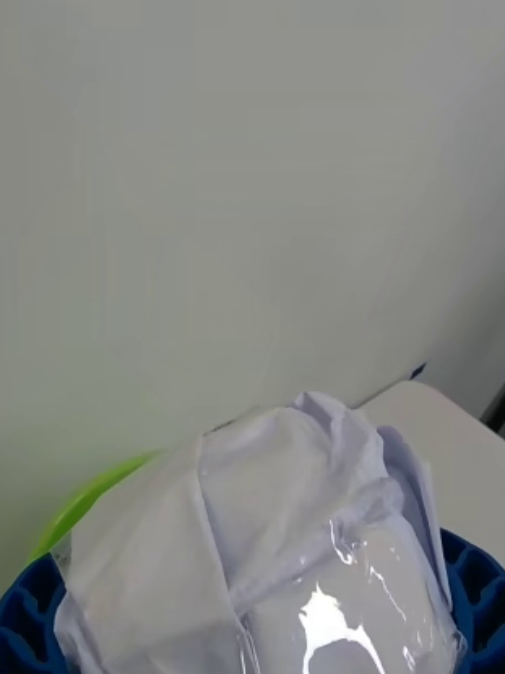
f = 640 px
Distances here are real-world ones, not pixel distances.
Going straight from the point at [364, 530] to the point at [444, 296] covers 0.67 m.
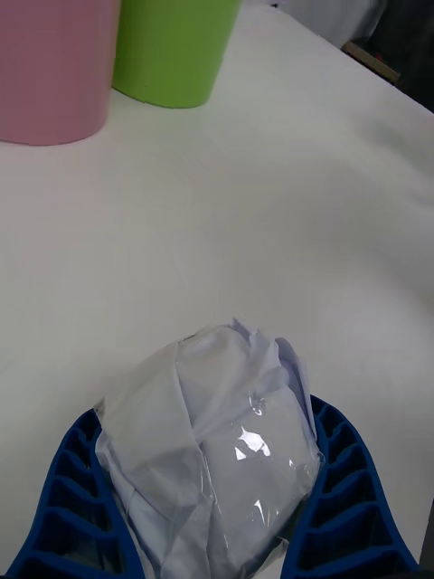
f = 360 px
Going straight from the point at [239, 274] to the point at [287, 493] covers 0.21 m.
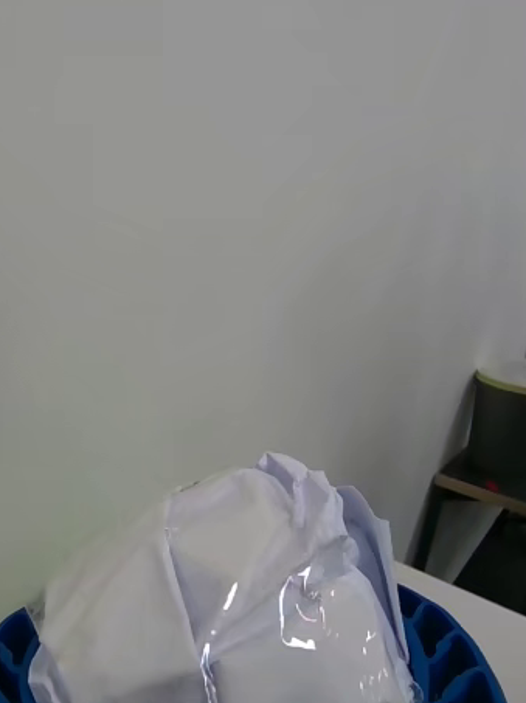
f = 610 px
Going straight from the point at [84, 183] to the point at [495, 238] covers 1.21 m.
